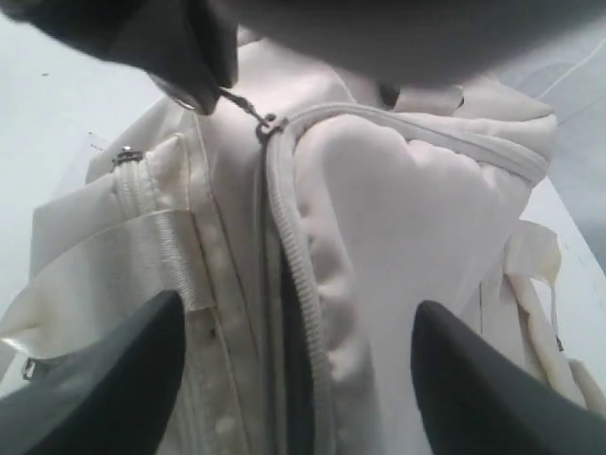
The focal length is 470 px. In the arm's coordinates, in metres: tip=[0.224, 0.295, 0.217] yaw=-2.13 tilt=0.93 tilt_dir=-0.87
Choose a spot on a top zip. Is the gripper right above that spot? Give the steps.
Top zip: pixel (298, 266)
Spot straight below the gripper: (243, 365)
Gap right in the picture ~ 0.001 m
Gap up in the picture ~ 0.019 m
Picture right, in the arm's axes = (cos(yaw), sin(yaw)) = (cos(-2.13), sin(-2.13)) = (-0.531, -0.848)
Picture up, in the arm's axes = (-sin(yaw), cos(yaw)) = (0.848, -0.531)
Move = gap right * picture right + gap up * picture up = 0.001 * (-0.531, -0.848) + 0.019 * (0.848, -0.531) = (0.016, -0.011) m
Target = tip + move = (0.224, 0.295) + (0.016, -0.011) = (0.240, 0.284) m
Length of the move = sqrt(0.016**2 + (-0.011)**2) = 0.019 m
Lined up (within 0.02 m)? 0.019 < 0.02, so yes
